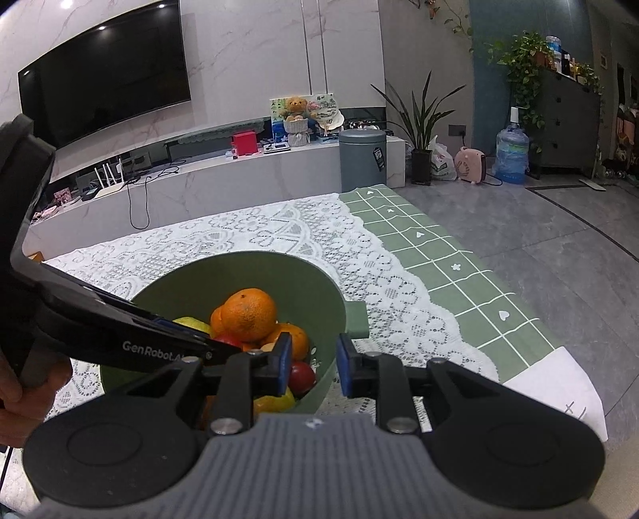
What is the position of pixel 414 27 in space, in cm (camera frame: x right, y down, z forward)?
(66.8, -162.1, 143.2)

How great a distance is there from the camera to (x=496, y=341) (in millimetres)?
261

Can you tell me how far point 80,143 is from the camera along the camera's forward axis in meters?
1.352

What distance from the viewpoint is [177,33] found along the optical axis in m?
1.134

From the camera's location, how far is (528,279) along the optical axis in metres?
0.959

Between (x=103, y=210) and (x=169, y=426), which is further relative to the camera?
(x=103, y=210)

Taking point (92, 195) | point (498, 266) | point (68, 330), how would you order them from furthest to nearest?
point (92, 195) → point (498, 266) → point (68, 330)

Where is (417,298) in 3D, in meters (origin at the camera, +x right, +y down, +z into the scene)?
(0.117, 0.034, 0.330)

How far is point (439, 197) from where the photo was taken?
163.9cm

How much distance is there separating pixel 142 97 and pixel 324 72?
109.4 centimetres

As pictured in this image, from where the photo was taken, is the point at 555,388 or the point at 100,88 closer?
the point at 555,388

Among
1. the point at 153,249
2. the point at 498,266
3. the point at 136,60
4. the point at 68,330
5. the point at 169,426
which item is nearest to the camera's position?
the point at 169,426

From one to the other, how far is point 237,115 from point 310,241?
4.914 feet

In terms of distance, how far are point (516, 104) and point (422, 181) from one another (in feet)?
3.939

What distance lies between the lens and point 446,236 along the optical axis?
0.438 metres

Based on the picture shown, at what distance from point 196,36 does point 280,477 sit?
1.942 meters

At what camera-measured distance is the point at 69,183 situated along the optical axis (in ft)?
4.949

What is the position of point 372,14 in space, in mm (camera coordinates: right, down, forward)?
(367, -1620, 1362)

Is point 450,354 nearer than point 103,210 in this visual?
Yes

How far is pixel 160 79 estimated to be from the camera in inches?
49.78

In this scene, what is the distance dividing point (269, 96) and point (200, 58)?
50.0 cm

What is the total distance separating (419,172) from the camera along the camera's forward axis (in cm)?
178.5

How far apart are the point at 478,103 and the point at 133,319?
98.73 inches
